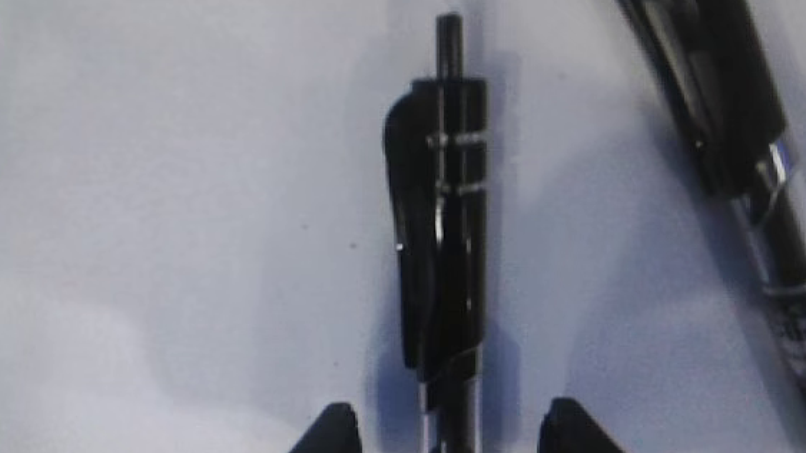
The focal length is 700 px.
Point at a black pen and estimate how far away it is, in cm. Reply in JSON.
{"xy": [447, 301], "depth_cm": 11.2}
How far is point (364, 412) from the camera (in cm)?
13.1
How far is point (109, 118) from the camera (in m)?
0.12
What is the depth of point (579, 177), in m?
0.12
